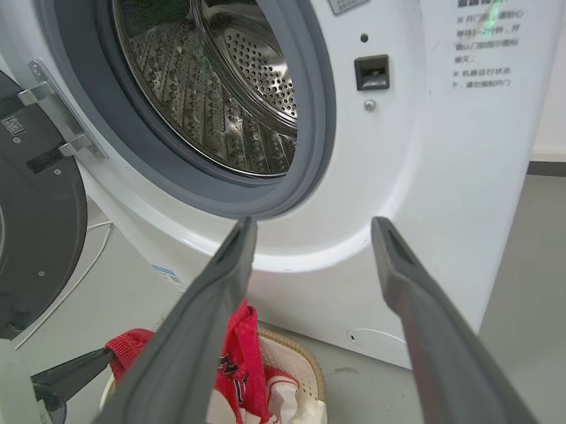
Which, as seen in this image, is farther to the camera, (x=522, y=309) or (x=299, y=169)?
(x=522, y=309)

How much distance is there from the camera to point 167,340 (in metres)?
0.066

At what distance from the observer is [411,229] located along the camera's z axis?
0.800ft

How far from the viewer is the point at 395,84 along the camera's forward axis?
18.9 cm

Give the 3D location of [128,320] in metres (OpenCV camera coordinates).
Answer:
(-0.384, 0.270, 0.751)

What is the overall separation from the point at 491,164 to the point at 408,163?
0.179 ft

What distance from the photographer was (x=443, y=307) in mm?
70

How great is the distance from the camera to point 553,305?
463mm

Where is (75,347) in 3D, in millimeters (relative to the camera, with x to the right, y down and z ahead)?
(-512, 336, 742)

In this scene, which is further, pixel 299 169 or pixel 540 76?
pixel 299 169

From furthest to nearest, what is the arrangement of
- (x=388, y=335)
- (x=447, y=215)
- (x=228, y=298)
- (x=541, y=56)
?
1. (x=388, y=335)
2. (x=447, y=215)
3. (x=541, y=56)
4. (x=228, y=298)

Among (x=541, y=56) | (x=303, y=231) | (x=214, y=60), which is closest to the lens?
(x=541, y=56)

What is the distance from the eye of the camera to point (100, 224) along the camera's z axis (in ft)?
3.882

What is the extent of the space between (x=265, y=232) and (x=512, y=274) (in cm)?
51.1

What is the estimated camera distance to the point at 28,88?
1.270 ft

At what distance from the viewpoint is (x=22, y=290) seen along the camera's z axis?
426 mm

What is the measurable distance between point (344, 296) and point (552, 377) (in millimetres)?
363

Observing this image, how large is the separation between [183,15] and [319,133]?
0.549m

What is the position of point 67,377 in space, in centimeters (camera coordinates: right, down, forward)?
(-22.7, 17.5, 31.5)

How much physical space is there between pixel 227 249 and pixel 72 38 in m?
0.379

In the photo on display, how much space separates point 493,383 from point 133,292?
911 mm

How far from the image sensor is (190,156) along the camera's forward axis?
1.549ft
